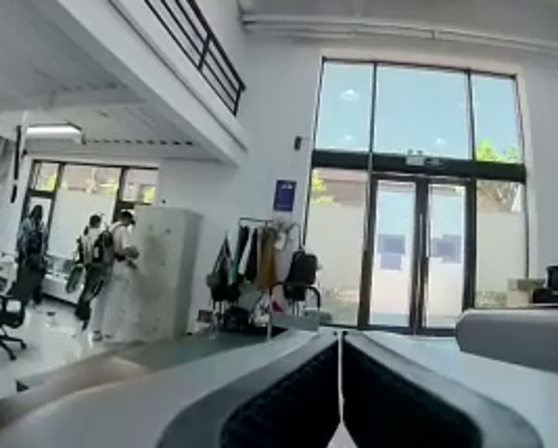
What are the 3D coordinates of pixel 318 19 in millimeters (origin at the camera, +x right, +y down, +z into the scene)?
(535, -3238, 4353)

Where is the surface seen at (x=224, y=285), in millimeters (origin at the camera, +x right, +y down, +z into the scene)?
(-739, 836, 4356)

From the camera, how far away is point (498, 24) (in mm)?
3836

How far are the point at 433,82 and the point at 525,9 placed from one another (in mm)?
2415

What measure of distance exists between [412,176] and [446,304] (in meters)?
2.025

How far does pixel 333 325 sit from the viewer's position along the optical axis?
179.20 inches

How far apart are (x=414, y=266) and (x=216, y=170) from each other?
3.354 m

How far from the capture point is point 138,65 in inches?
91.65

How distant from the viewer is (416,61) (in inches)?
177.03

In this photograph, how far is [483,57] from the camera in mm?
4195

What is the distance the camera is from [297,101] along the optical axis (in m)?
4.777

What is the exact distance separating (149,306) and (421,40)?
19.526ft

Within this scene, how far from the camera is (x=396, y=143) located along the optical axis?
179.70 inches

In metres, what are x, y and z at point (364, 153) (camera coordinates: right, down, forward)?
(1.310, -1.077, 4.645)

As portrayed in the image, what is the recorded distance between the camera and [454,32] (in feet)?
12.998

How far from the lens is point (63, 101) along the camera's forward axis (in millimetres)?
3198

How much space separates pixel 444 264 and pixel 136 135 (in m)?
5.087

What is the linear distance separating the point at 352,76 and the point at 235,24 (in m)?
2.120
